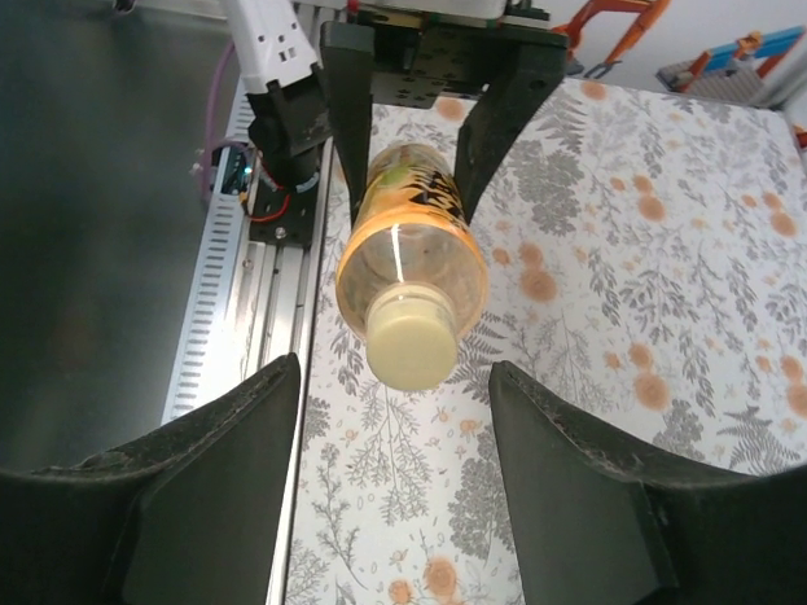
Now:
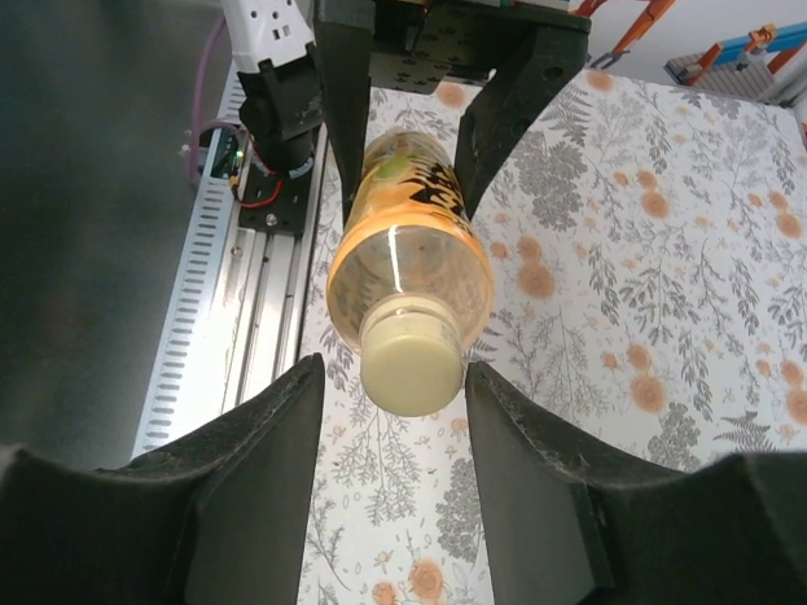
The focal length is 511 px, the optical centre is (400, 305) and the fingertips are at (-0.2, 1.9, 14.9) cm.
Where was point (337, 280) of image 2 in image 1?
[345, 276]
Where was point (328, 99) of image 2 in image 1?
[334, 116]
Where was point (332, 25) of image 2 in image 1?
[336, 49]
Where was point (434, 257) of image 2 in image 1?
[437, 259]
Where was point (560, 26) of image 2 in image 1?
[540, 43]
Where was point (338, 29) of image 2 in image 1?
[342, 52]
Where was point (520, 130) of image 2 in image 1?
[510, 137]
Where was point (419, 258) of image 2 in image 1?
[423, 260]
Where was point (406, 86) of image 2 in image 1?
[406, 101]
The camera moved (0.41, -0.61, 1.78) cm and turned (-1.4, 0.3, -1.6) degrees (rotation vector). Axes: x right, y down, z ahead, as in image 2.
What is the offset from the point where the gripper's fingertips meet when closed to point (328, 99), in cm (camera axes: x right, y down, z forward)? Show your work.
Match in image 1: (334, 116)
Lens distortion: small
Without the rotation = (334, 116) rotated by (1.4, -0.3, 1.6) degrees = (336, 100)
Disparity in x = 336 - 328 = 8 px, too small to triangulate
Estimated depth ~ 21.2 cm
Right of the camera = (x - centre x) * depth / focal length = (328 - 400) * 21.2 / 511 = -3.0 cm
Down from the camera = (y - centre y) * depth / focal length = (99 - 305) * 21.2 / 511 = -8.5 cm
Offset = (right, down, depth) - fingertips = (-3.0, -8.5, 21.2) - (-0.2, 1.9, 14.9) = (-2.8, -10.4, 6.3) cm
Between the fingers? no
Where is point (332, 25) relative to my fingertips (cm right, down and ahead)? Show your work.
Match in image 1: (336, 49)
Lens distortion: small
Without the rotation = (336, 49) rotated by (1.4, -0.3, 1.6) degrees = (340, 31)
Disparity in x = 340 - 332 = 8 px, too small to triangulate
Estimated depth ~ 17.5 cm
Right of the camera = (x - centre x) * depth / focal length = (332 - 400) * 17.5 / 511 = -2.3 cm
Down from the camera = (y - centre y) * depth / focal length = (25 - 305) * 17.5 / 511 = -9.6 cm
Offset = (right, down, depth) - fingertips = (-2.3, -9.6, 17.5) - (-0.2, 1.9, 14.9) = (-2.1, -11.5, 2.6) cm
Between the fingers? no
